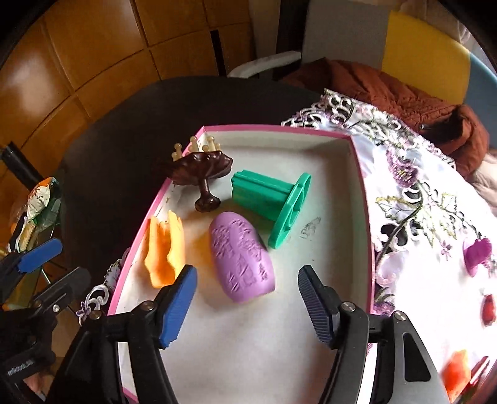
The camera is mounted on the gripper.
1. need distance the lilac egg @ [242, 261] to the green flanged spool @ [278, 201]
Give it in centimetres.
5.2 centimetres.
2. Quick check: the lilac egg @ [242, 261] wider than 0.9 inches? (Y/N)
Y.
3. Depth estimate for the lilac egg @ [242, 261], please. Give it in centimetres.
12.9 centimetres.
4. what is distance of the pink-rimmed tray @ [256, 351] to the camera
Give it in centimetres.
11.7 centimetres.
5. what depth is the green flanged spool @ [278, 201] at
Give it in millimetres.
142 millimetres.
